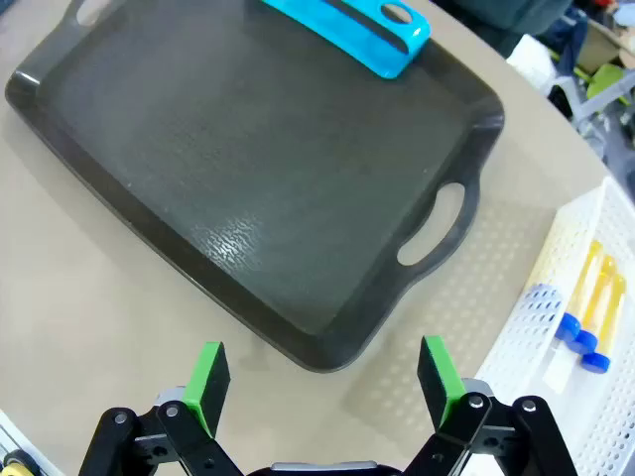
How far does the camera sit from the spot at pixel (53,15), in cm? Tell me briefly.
The spot at pixel (53,15) sits about 25.9 centimetres away.

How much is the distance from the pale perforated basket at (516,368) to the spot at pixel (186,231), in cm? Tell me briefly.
The distance is about 26.2 centimetres.

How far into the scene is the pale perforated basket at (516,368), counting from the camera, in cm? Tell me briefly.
The pale perforated basket at (516,368) sits about 22.7 centimetres away.

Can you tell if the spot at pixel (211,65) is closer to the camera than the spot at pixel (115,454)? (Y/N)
N

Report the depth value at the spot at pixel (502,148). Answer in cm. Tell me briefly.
The spot at pixel (502,148) sits about 30.8 centimetres away.

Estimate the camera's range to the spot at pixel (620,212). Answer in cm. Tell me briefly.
25.0 centimetres.

